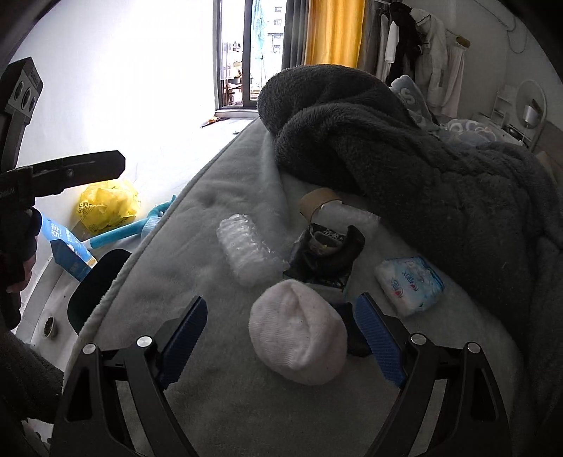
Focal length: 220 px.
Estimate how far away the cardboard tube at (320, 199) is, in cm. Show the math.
Actual span ≈ 4.1 cm
Edges: (301, 213), (334, 191)
Span in pixels = √((334 − 301)² + (213 − 191)²) = 40 px
Distance from the camera = focal length × actual span / span in pixels = 220 × 4.1 / 40 = 22.5 cm
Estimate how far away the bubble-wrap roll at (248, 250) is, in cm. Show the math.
Actual span ≈ 3.3 cm
Edges: (230, 266), (262, 239)
Span in pixels = √((262 − 230)² + (266 − 239)²) = 42 px
Distance from the camera = focal length × actual span / span in pixels = 220 × 3.3 / 42 = 17.3 cm
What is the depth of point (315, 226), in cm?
21.3
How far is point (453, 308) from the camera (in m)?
0.166
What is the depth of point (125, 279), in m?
0.170
